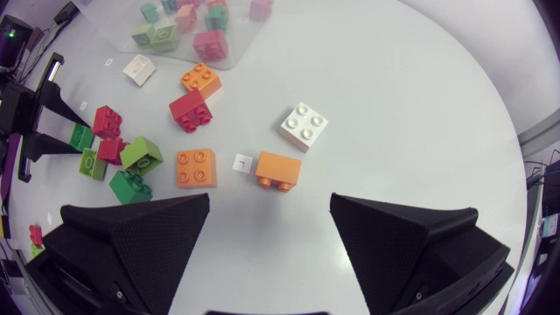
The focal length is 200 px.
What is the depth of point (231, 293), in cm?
14.2
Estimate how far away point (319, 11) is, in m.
0.252
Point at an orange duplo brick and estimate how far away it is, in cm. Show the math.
Location: (278, 167)
Edge pixels: (256, 167), (298, 177)
Size in the image = √((298 - 256)² + (177 - 167)²) = 43 px
True size ≈ 3.2 cm
Distance = focal length · true size / size in the image = 200 · 3.2 / 43 = 14.9 cm
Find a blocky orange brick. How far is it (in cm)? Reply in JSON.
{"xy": [201, 79], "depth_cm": 18.4}
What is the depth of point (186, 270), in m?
0.146
